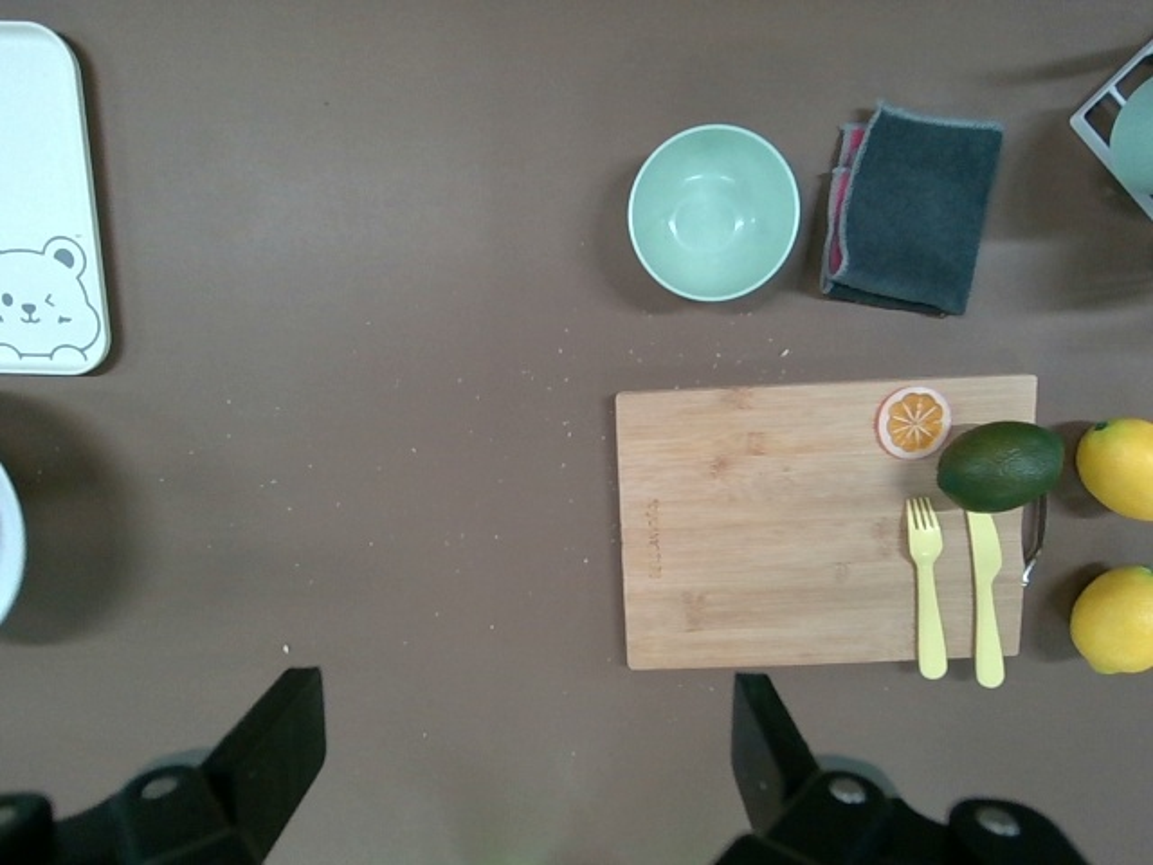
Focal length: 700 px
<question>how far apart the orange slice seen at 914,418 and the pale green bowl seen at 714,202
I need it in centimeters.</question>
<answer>22.8 centimeters</answer>
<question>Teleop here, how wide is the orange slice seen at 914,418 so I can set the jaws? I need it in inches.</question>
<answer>2.2 inches</answer>
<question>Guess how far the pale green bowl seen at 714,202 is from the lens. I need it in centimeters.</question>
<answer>52.0 centimeters</answer>
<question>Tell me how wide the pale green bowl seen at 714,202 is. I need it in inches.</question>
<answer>4.6 inches</answer>
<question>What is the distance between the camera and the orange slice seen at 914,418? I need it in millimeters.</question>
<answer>542 millimeters</answer>
